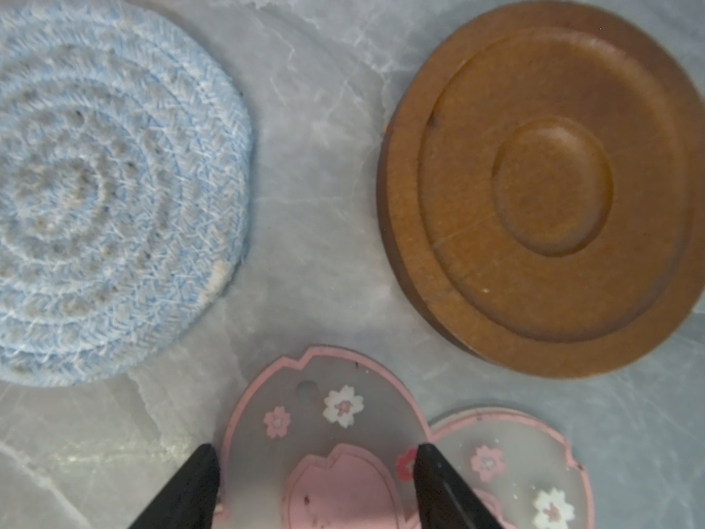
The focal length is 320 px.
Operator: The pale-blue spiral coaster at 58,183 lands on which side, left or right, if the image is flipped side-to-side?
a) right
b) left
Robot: a)
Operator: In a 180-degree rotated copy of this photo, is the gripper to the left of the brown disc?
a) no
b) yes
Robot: a)
